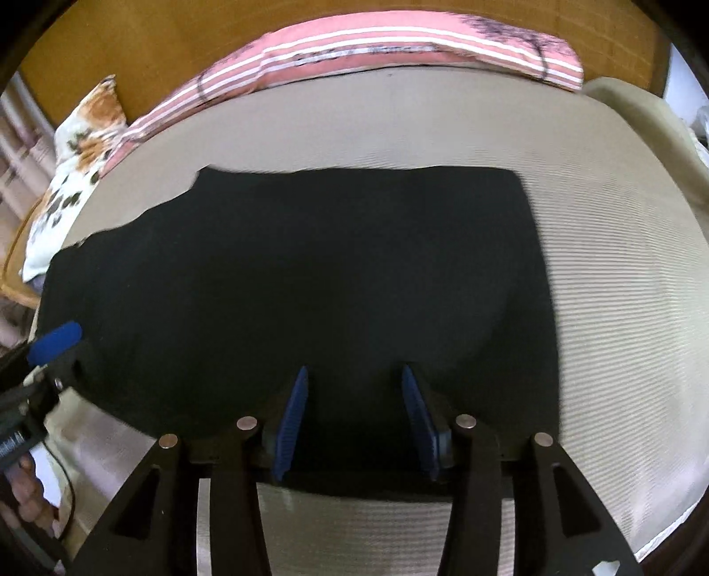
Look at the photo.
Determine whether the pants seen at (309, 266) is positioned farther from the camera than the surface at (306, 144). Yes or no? no
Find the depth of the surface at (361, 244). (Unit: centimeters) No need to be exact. about 15 cm
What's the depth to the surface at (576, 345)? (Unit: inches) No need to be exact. about 5 in
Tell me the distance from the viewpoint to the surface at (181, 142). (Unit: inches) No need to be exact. about 13 in
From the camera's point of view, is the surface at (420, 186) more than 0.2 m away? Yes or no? no
